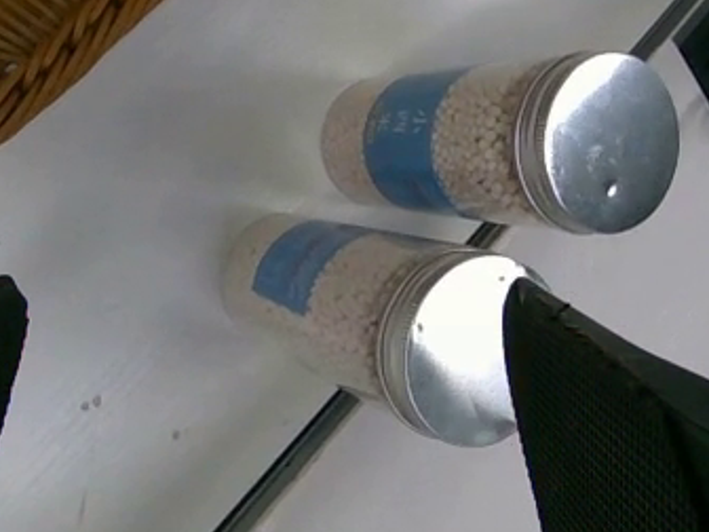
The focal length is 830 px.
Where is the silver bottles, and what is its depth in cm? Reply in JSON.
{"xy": [389, 317], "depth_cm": 23.9}
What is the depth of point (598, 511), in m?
0.10
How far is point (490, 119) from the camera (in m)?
0.27
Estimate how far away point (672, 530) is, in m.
0.08
